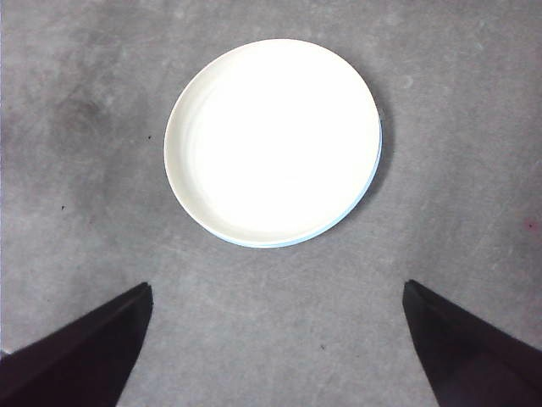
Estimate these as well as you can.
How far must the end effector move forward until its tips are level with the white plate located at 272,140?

27.2 cm forward.

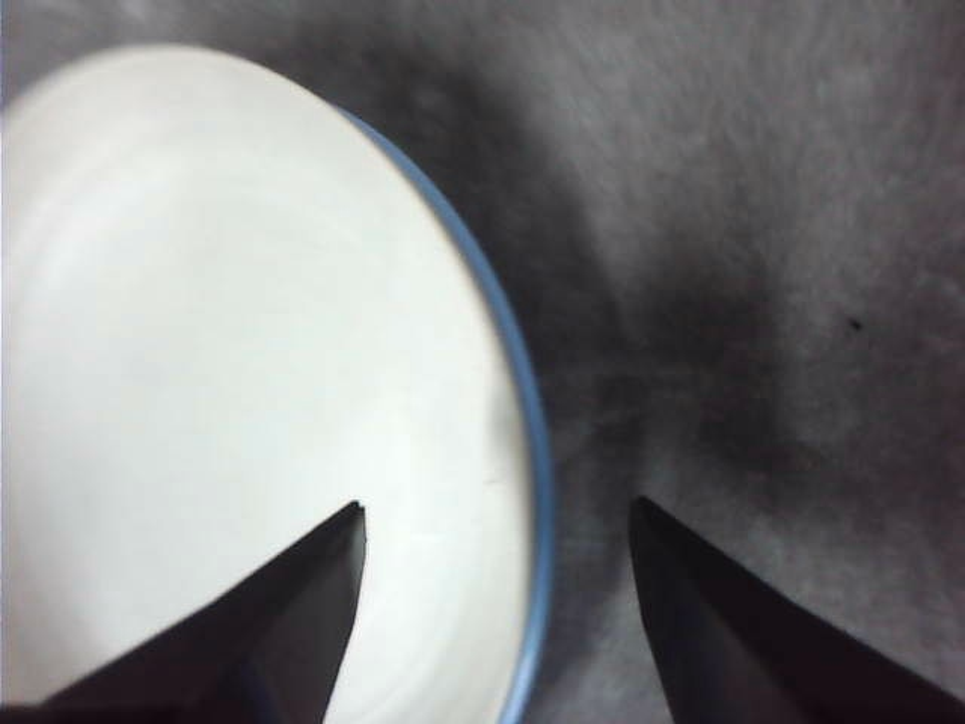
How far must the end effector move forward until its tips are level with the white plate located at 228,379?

6.6 cm forward.

